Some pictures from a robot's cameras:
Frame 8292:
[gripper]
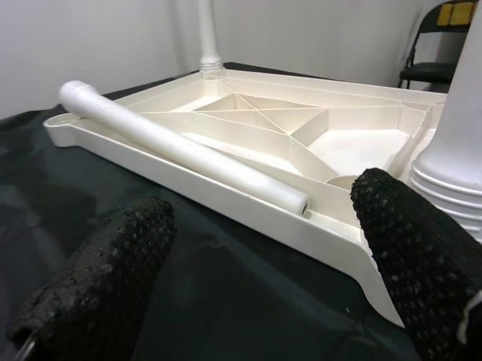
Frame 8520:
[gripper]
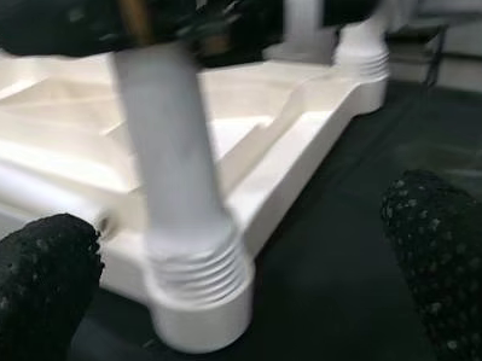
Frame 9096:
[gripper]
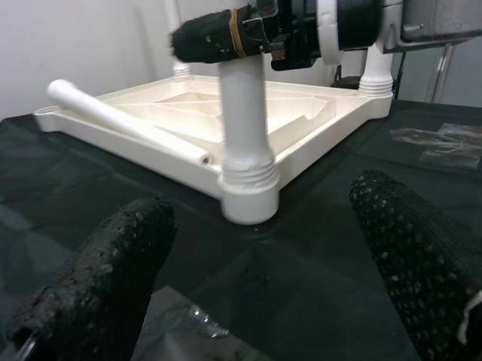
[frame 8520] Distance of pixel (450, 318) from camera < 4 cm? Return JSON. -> {"result": false}
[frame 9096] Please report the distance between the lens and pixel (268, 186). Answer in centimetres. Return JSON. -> {"result_cm": 27.6}
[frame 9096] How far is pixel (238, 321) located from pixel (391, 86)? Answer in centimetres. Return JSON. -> {"result_cm": 47.2}
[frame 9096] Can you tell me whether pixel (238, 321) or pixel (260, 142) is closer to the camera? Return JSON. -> {"result": "pixel (238, 321)"}
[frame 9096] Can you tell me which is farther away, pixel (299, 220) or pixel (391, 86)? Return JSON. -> {"result": "pixel (391, 86)"}
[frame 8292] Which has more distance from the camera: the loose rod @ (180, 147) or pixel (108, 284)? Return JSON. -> {"result": "loose rod @ (180, 147)"}
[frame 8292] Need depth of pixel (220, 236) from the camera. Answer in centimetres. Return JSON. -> {"result_cm": 25.8}
